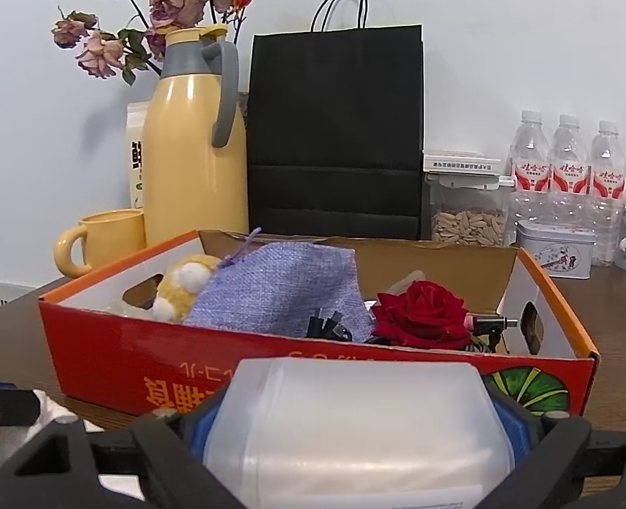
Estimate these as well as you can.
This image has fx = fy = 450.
Q1. I need to know which is nearer the camera, the point at (549,452) or the point at (86,180).
A1. The point at (549,452).

Q2. In this picture, how far from the camera is the point at (142,9)? In cm, please.
A2. About 75.2 cm.

Q3. The point at (512,500) or the point at (309,110): which one is farther away from the camera?
A3. The point at (309,110).

Q4. How far off is the point at (309,110) from the point at (549,452)? In cm, please.
A4. About 59.1 cm.

Q5. Report the depth value at the point at (107,37). In cm, please.
A5. About 55.5 cm.

Q6. What distance separates the point at (572,64) from the camera? In cm, please.
A6. About 57.0 cm.

